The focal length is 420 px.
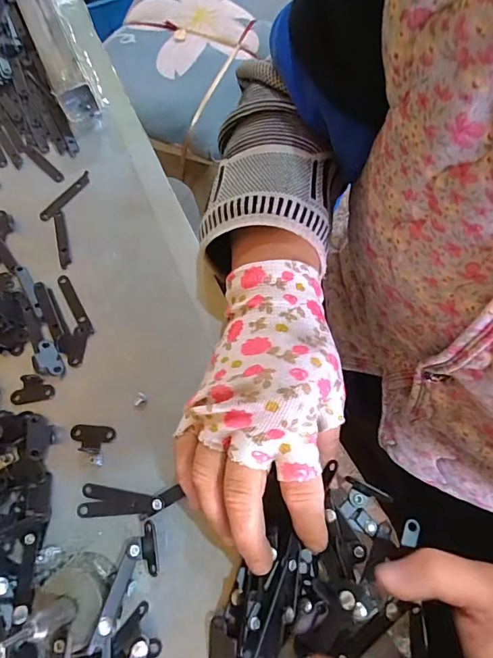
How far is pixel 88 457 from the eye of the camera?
0.872 ft

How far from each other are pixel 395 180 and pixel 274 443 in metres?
0.16

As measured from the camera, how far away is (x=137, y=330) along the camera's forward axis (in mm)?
303

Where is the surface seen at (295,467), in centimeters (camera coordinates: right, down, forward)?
(2.4, 6.8, 20.6)

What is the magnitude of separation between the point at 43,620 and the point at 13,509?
0.08 metres

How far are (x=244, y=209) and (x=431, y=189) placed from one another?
0.11m

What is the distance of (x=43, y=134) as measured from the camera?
1.213ft

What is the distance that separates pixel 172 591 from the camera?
240 millimetres

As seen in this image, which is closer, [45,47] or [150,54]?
[45,47]

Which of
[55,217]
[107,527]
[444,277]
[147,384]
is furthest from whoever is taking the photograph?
[55,217]

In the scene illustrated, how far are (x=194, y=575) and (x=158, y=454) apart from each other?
0.235 ft

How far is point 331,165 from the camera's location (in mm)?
307

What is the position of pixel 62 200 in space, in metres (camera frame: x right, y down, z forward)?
(-0.150, -0.104, 0.343)

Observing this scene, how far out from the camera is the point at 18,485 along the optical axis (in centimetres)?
26.1

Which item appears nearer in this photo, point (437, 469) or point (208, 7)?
point (437, 469)

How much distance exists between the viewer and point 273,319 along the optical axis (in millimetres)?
240

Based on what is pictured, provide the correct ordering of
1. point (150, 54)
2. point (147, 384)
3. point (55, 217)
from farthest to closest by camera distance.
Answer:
point (150, 54) > point (55, 217) > point (147, 384)

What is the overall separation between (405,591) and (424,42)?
248 millimetres

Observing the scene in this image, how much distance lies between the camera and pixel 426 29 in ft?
0.58

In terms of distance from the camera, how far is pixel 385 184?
24.2 centimetres

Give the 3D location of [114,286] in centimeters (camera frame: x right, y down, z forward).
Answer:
(-9.7, -3.2, 31.2)

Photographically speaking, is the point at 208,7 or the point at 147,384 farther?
the point at 208,7

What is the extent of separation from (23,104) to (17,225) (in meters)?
0.13
